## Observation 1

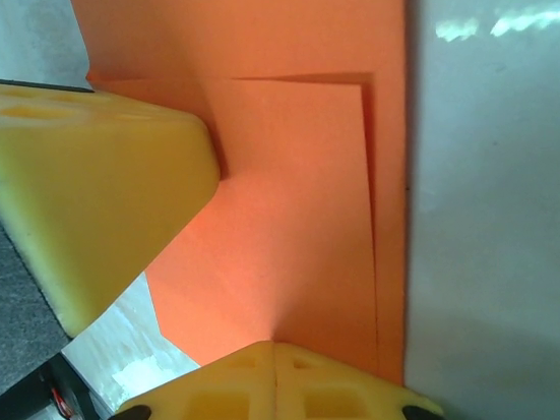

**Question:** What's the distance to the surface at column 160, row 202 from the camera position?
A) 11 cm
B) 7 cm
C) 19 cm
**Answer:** B

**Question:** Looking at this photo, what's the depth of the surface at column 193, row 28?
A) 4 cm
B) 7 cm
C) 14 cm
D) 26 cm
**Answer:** B

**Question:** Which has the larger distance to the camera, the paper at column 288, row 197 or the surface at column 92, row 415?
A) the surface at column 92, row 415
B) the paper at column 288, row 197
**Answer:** A

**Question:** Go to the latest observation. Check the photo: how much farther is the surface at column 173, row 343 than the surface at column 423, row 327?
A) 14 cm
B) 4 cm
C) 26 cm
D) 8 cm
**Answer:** D

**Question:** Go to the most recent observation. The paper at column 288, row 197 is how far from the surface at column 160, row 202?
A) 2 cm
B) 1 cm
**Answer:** A

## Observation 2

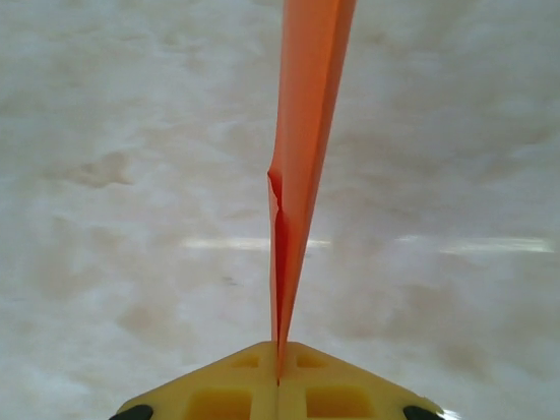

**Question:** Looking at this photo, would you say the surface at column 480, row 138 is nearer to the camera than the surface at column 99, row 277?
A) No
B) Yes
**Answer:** B

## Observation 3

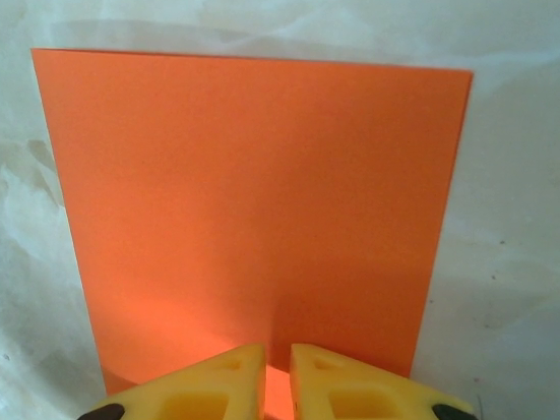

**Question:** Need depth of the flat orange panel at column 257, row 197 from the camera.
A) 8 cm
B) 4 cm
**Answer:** A

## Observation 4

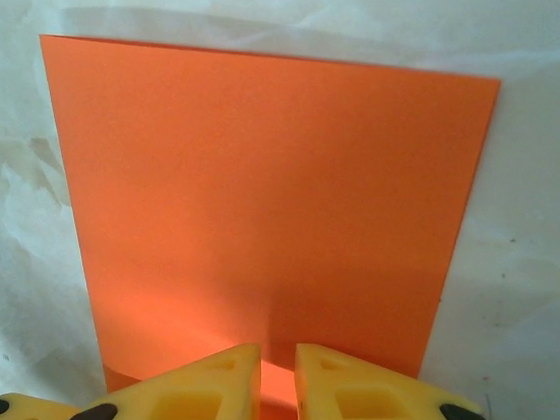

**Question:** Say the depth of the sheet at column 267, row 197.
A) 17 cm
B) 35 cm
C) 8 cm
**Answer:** C

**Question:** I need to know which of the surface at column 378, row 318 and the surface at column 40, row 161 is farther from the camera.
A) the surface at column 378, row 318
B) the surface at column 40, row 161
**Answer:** B

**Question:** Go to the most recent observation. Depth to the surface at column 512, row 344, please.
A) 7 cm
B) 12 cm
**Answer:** A

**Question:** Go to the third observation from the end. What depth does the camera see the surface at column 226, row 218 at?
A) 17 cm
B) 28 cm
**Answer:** B

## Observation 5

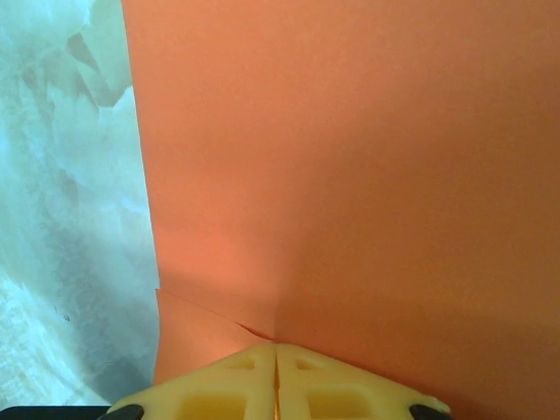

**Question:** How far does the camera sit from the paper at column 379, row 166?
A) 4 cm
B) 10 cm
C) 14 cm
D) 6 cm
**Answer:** D

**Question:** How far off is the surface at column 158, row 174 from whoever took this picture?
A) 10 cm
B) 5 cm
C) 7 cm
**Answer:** A

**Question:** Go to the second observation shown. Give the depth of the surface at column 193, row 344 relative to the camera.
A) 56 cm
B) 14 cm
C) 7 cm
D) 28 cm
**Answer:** D

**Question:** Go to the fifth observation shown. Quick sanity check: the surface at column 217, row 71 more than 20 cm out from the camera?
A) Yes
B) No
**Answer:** B

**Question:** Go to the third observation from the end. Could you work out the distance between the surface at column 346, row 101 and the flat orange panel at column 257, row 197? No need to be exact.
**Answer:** 3 cm.

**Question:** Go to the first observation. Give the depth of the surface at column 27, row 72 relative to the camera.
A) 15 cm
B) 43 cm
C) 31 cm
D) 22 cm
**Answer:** A

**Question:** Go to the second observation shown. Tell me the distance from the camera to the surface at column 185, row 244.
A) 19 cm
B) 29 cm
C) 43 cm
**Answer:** B

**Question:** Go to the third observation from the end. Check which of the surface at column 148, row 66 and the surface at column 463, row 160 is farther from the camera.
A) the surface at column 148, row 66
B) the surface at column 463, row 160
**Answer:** A

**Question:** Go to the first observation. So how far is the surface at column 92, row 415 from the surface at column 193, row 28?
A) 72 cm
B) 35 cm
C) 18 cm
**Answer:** B

